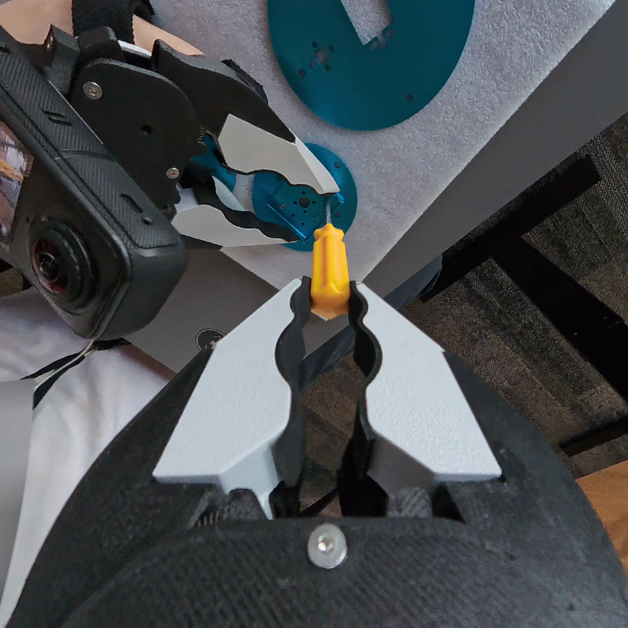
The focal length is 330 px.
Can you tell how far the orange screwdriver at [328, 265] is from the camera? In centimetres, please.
Approx. 14.5 centimetres.
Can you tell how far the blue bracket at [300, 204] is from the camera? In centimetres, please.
Approx. 25.7 centimetres.
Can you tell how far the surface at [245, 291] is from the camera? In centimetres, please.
Approx. 30.9 centimetres.
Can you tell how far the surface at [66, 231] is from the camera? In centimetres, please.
Approx. 9.0 centimetres.
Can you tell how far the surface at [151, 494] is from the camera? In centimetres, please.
Approx. 6.3 centimetres.
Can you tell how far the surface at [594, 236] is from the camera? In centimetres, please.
Approx. 91.3 centimetres.
